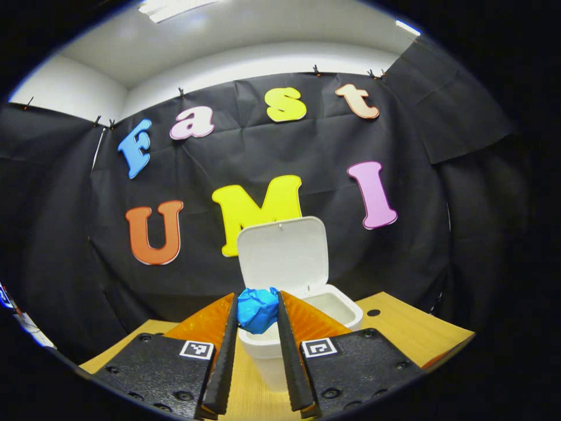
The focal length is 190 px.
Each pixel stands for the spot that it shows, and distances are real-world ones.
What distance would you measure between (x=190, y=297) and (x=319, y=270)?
0.53 metres

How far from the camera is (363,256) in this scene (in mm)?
666

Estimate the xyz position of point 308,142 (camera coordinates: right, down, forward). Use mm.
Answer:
(125, -320, 734)

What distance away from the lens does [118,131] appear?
63.4cm

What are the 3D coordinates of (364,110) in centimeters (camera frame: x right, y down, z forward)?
(41.4, -53.3, 70.6)

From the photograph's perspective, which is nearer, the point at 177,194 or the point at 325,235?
the point at 325,235

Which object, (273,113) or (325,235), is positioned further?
(273,113)

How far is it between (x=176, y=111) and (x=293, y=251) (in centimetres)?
91.0

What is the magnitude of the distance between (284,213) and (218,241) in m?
0.27

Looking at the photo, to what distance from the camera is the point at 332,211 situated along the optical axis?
2.253 feet

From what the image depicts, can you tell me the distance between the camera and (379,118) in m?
0.68

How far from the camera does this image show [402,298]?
0.59m

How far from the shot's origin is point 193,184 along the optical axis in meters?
0.67

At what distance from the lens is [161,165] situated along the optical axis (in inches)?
26.08

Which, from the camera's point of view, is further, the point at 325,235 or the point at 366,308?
the point at 366,308

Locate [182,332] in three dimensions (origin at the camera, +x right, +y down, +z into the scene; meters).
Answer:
(-0.051, 0.076, 0.071)

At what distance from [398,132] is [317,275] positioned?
77.1cm

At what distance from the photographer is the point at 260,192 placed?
675 millimetres

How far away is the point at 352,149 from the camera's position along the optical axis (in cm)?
71.4

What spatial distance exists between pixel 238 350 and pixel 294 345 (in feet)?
1.85

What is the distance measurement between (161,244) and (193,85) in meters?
0.98
